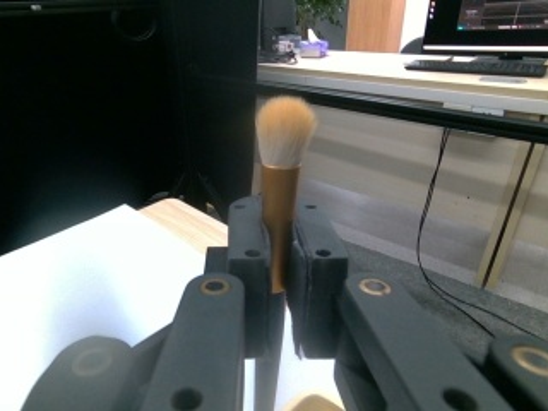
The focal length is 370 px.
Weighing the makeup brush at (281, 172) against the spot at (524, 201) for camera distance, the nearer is the makeup brush at (281, 172).
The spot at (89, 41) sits 122.4 centimetres from the camera.
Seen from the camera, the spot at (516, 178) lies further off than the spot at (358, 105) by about 17.6 centimetres.
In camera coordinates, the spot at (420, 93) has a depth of 123.0 centimetres.
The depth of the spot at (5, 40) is 103.3 centimetres.
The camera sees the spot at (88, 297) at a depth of 46.0 centimetres.
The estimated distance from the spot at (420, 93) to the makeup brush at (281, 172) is 127.8 centimetres.
